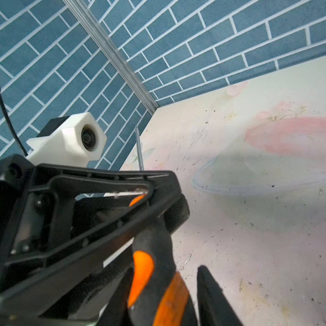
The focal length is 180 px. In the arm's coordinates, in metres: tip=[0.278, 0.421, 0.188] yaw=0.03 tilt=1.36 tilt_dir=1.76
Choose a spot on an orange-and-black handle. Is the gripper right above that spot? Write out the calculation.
Orange-and-black handle: at (153, 254)
Where the gripper would land: (162, 275)
Gap right in the image ≈ 0.010 m (measured in the arm's xy plane; from this camera angle, the point appears left of the landing spot)
Gap up in the image ≈ 0.000 m
Image right, in the arm's axes = (cos(yaw), sin(yaw)) = (cos(0.03), sin(0.03)) = (1.000, 0.030)
Image up, in the arm's axes = (-sin(yaw), cos(yaw)) = (-0.030, 1.000)
Move = gap right × image right + gap up × image up = 0.010 × (1.000, 0.030) + 0.000 × (-0.030, 1.000) = (0.010, 0.000) m
Goal = tip + move = (0.278, 0.421) + (0.010, 0.000) = (0.288, 0.421) m
Length of the move = √(0.010² + 0.000²) = 0.010 m
Lined up (within 0.02 m)? 0.010 < 0.02, so yes
